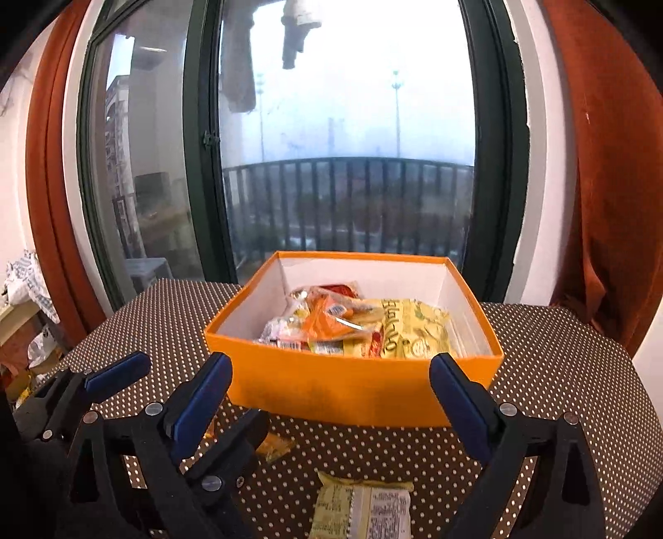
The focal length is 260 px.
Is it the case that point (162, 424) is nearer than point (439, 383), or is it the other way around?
point (162, 424)

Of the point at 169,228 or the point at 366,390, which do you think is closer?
the point at 366,390

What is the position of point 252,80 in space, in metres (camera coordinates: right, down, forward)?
(-0.216, -0.568, 0.522)

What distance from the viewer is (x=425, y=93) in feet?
1.540

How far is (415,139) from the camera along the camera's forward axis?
53.7cm

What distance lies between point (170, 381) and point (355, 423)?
28.1 cm

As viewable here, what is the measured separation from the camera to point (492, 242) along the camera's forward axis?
57.8cm

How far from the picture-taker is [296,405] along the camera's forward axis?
0.855ft

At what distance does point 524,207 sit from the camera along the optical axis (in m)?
0.467

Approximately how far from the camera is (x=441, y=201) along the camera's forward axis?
1.957 ft

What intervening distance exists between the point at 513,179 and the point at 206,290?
2.592 feet

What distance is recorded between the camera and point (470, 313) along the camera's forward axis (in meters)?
0.286

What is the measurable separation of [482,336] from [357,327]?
143 millimetres

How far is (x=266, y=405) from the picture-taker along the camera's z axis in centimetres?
27.4

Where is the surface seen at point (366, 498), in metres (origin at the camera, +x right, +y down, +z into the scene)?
(0.033, 0.191, 0.165)

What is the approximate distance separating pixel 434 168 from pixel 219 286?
0.616 m

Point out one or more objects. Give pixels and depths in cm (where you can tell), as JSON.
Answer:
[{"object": "large yellow bag", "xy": [410, 327], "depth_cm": 28.4}, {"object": "yellow wrapper", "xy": [362, 510]}, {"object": "balcony window", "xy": [344, 145]}, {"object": "orange box", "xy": [352, 385], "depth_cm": 22.5}]

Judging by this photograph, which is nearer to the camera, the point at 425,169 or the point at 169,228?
the point at 425,169
